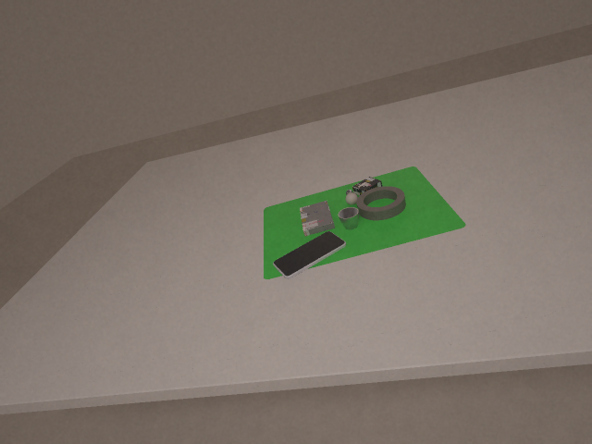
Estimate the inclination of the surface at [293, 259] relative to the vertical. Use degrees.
90
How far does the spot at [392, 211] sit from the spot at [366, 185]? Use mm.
139
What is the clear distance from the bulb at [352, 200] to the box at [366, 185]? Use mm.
11
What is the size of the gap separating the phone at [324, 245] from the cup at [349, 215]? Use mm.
29
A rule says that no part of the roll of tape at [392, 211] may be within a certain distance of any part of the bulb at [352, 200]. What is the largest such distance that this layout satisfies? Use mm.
7
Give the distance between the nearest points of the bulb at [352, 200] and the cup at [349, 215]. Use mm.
59
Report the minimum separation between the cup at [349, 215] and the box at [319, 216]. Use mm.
17
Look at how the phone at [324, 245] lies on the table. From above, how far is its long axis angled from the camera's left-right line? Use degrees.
29
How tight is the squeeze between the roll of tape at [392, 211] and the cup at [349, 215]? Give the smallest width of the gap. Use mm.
16
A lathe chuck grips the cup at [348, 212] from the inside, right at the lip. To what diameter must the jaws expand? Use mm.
42
